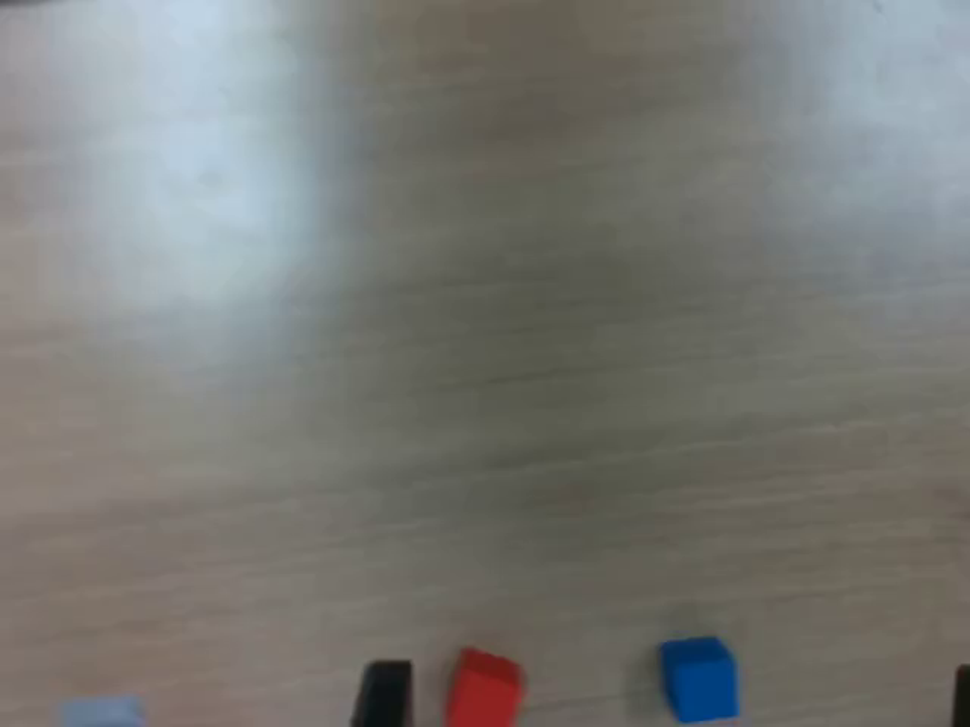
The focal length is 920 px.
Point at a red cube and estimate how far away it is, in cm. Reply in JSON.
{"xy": [487, 689], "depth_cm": 37.6}
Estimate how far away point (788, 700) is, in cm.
41.2
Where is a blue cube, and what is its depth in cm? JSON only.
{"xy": [699, 667], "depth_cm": 38.2}
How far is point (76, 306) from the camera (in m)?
0.382
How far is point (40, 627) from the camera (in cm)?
38.9
